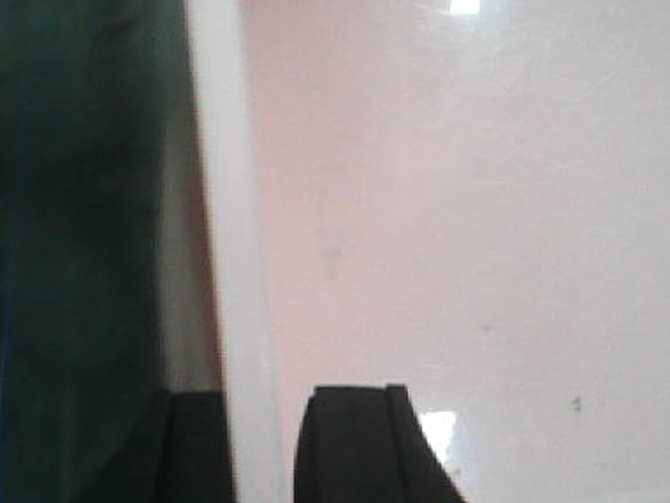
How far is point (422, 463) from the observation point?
94mm

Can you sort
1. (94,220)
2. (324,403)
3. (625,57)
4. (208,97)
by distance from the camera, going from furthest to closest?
1. (94,220)
2. (625,57)
3. (208,97)
4. (324,403)

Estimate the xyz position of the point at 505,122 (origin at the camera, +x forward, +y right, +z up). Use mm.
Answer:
(207, 40, 31)

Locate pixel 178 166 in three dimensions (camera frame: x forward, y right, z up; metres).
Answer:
(0.287, -0.052, 0.029)

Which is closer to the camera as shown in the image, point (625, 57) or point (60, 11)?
point (625, 57)

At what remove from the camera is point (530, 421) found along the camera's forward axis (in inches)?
8.24

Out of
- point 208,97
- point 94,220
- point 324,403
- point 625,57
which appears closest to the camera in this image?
point 324,403

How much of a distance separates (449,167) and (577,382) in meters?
0.059

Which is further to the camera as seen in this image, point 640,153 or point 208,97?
point 640,153

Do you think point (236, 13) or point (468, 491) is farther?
point (468, 491)

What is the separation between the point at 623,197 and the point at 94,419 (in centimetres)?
18.2

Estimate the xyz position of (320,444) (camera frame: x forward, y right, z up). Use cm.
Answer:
(9.5, -0.2, -2.1)

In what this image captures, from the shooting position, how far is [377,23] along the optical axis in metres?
0.211

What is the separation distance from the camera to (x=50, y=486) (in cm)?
28.7

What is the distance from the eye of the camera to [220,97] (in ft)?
0.424

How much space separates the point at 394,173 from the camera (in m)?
0.215

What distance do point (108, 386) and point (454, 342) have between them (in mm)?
131

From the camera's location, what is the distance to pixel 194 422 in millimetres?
101

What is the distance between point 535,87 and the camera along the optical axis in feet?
0.673

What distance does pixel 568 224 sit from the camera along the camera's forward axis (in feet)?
0.679

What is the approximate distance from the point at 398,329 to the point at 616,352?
0.050m

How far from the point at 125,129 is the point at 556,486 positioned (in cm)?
15.0

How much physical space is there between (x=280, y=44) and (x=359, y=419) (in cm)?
14.4
